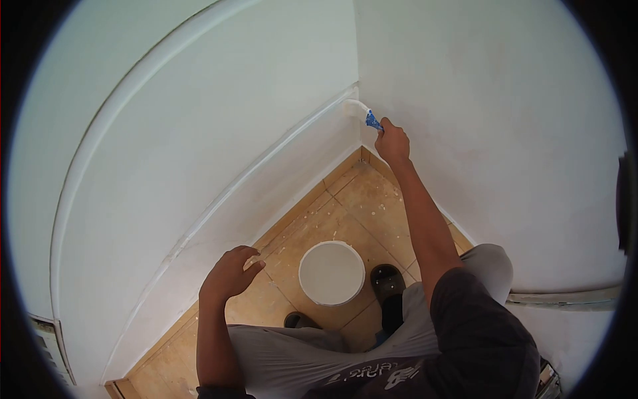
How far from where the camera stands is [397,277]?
25.22 inches

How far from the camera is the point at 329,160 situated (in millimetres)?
673

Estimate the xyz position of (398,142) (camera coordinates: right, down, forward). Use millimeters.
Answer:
(180, -141, 432)

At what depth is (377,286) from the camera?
0.646 metres

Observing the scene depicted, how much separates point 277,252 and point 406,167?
1.905 feet

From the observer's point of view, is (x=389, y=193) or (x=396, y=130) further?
(x=389, y=193)

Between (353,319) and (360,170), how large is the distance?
0.587 meters

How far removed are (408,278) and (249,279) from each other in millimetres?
573

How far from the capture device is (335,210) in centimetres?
79.2

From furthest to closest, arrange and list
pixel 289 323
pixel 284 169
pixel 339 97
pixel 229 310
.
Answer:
pixel 229 310 → pixel 289 323 → pixel 284 169 → pixel 339 97

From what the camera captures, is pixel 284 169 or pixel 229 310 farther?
pixel 229 310

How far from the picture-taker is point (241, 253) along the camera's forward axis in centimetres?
35.9

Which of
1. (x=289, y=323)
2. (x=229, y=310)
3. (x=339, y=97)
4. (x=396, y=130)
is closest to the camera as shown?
(x=396, y=130)

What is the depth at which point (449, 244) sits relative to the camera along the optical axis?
0.327 metres

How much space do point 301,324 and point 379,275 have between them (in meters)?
0.333

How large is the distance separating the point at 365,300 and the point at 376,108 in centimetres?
62.2

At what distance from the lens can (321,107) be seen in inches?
19.21

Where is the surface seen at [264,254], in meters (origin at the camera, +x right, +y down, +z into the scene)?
(-0.224, 0.203, 0.788)

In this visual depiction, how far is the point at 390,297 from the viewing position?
59.8 cm

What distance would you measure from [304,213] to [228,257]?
48.6cm

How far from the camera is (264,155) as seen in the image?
47.2 cm

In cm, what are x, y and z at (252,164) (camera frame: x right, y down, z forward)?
(-16.3, -9.3, 46.8)

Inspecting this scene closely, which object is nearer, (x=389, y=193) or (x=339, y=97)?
(x=339, y=97)
